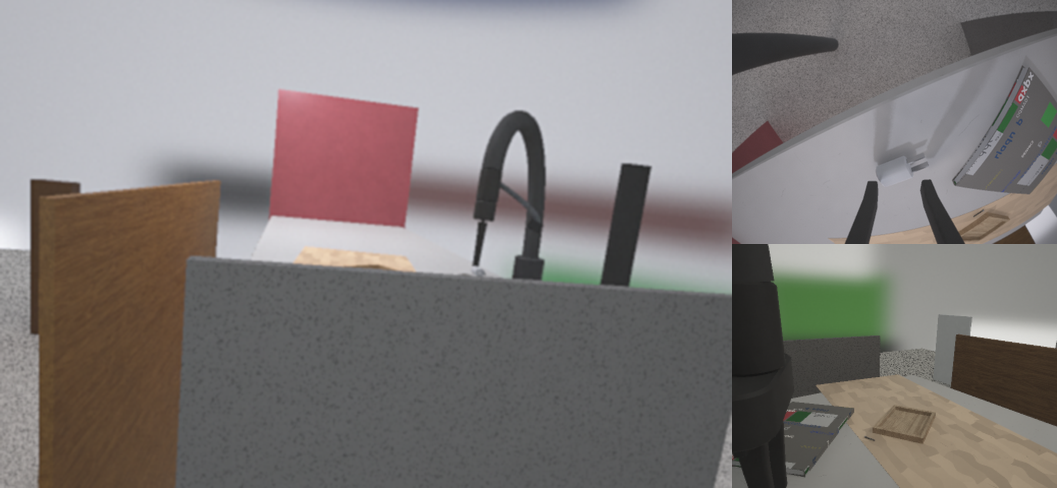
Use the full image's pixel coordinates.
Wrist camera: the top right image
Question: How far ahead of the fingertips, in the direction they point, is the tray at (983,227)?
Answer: 3 centimeters.

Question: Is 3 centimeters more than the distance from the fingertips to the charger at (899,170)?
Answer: Yep.

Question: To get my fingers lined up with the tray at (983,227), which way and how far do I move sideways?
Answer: Right by 20 centimeters.

